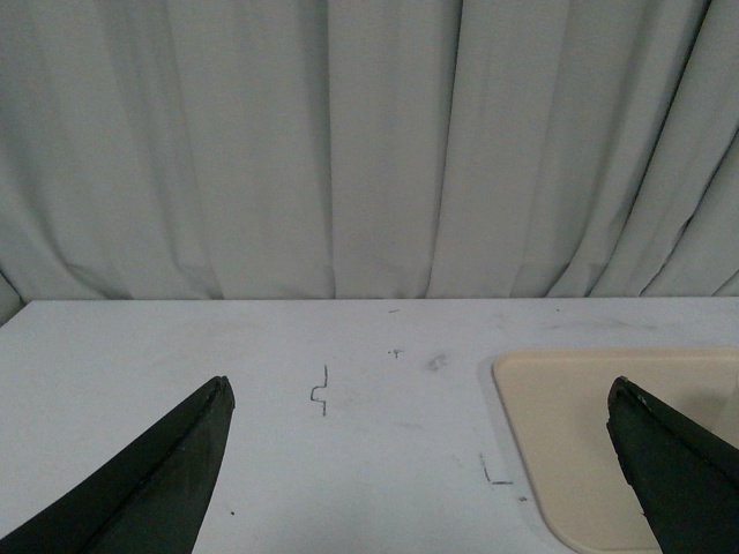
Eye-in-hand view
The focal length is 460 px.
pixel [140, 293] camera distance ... 23.1 inches.
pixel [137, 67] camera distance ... 16.7 inches.
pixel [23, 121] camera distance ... 17.8 inches.
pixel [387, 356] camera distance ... 19.9 inches.
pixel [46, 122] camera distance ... 17.8 inches.
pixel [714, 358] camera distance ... 19.8 inches.
